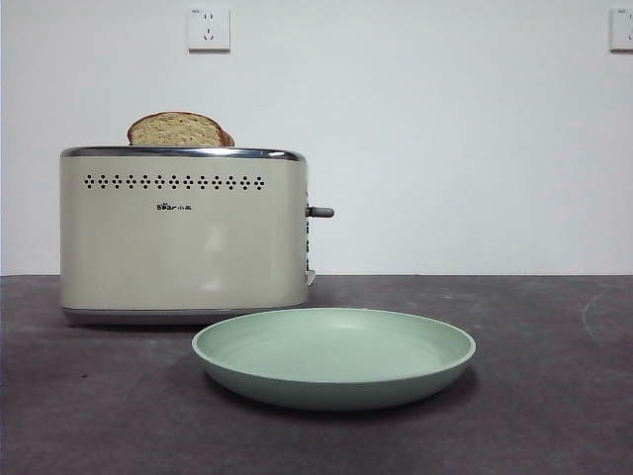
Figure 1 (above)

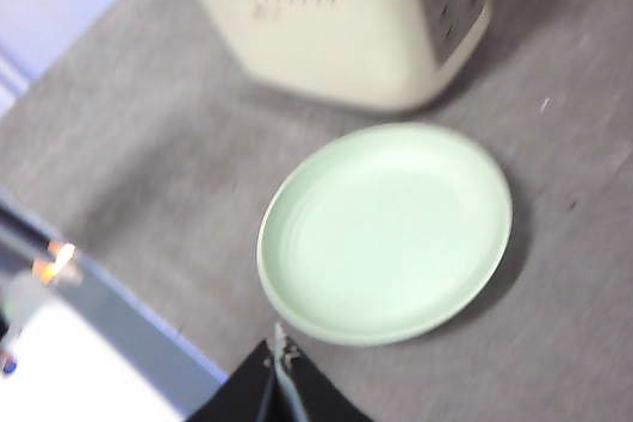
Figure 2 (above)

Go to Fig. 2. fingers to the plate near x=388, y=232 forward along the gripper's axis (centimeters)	29.3
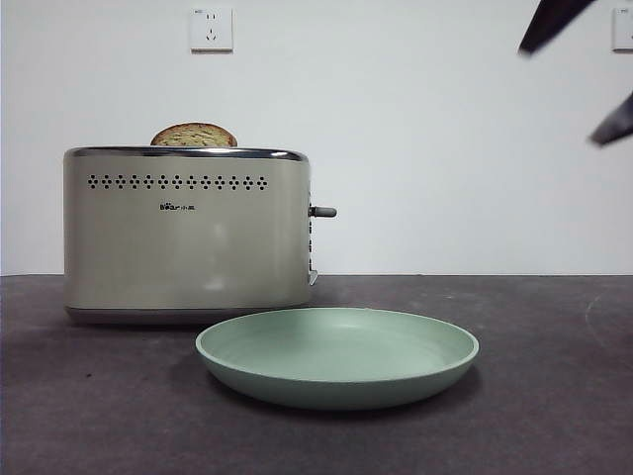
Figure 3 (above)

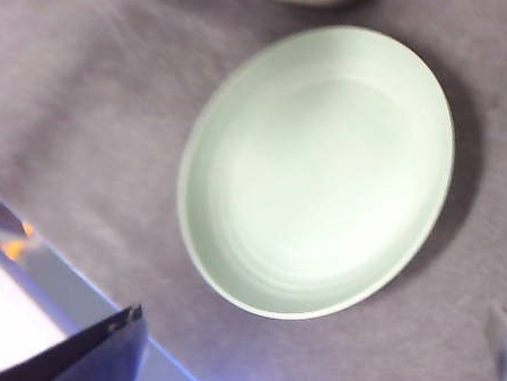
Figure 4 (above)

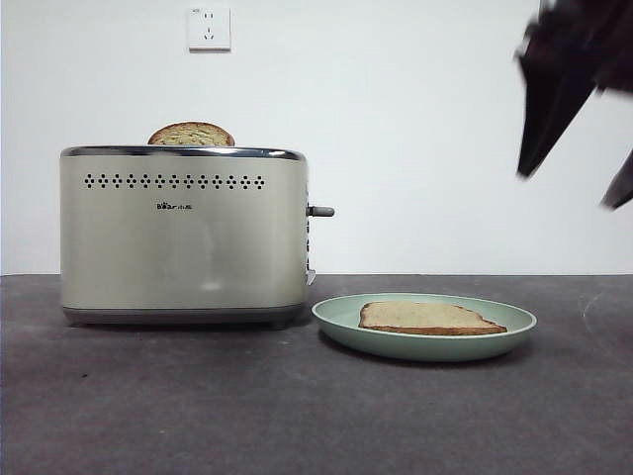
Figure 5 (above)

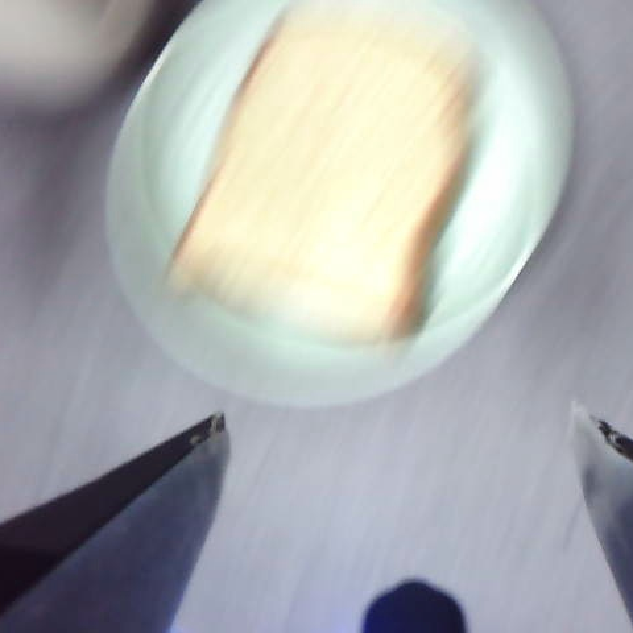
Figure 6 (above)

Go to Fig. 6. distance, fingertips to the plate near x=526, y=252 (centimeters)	12.0
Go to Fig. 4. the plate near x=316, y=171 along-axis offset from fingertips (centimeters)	22.3
